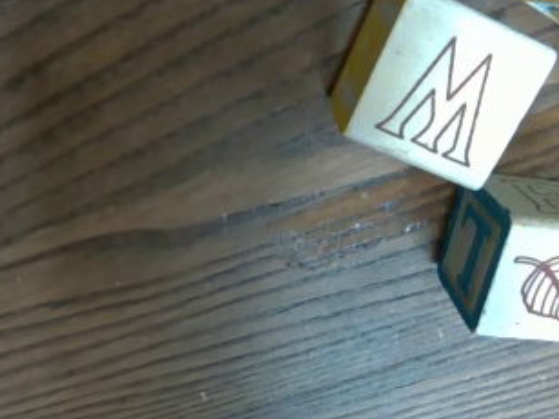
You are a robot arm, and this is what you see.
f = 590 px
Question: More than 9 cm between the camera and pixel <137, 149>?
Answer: Yes.

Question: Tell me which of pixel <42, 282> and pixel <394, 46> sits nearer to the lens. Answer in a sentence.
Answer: Of pixel <42, 282> and pixel <394, 46>, the one in front from the camera's view is pixel <394, 46>.

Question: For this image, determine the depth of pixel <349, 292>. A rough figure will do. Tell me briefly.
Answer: The depth at pixel <349, 292> is 16 cm.

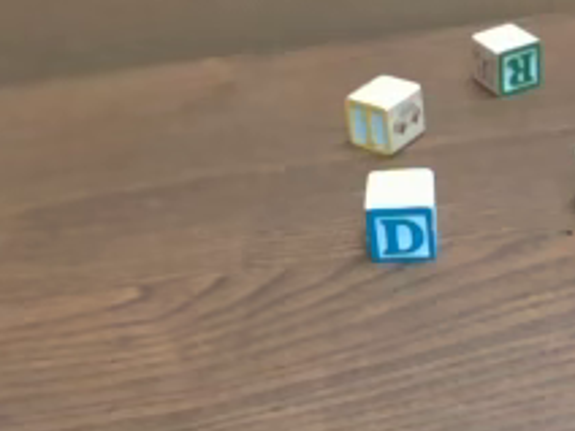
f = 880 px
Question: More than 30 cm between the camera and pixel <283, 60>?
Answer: Yes.

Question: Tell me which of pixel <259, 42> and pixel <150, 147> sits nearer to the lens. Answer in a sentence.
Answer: Of pixel <259, 42> and pixel <150, 147>, the one in front from the camera's view is pixel <150, 147>.

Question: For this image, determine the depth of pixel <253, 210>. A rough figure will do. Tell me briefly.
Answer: The depth at pixel <253, 210> is 45 cm.

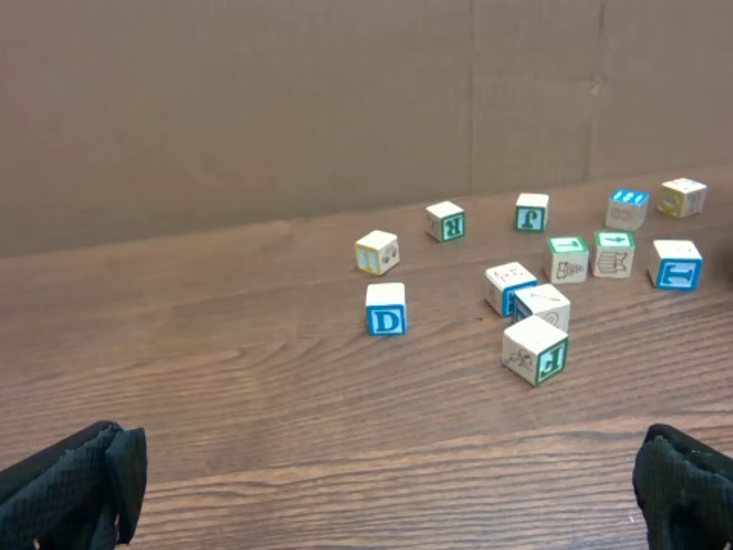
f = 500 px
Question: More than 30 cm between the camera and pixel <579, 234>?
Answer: Yes.

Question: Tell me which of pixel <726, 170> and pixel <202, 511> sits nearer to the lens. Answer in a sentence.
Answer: Of pixel <726, 170> and pixel <202, 511>, the one in front from the camera's view is pixel <202, 511>.

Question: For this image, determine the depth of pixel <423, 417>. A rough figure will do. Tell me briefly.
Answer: The depth at pixel <423, 417> is 32 cm.

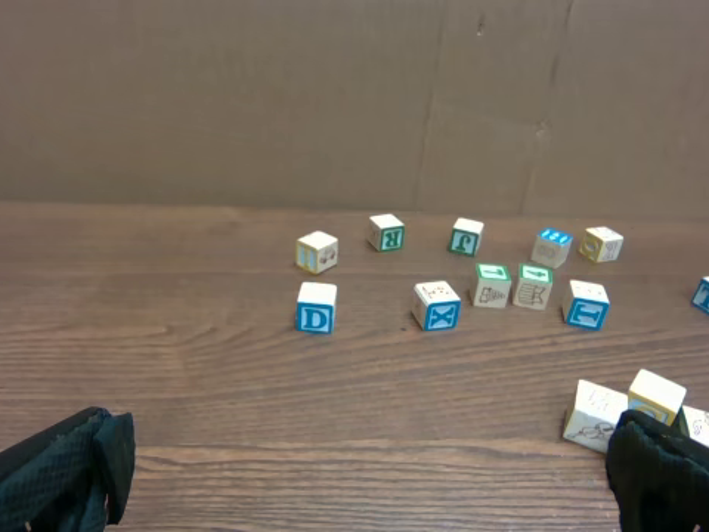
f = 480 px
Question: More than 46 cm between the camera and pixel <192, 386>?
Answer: No.

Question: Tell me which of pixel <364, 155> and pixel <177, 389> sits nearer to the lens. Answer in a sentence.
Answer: Of pixel <364, 155> and pixel <177, 389>, the one in front from the camera's view is pixel <177, 389>.

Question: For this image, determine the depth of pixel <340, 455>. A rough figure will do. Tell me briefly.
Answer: The depth at pixel <340, 455> is 29 cm.

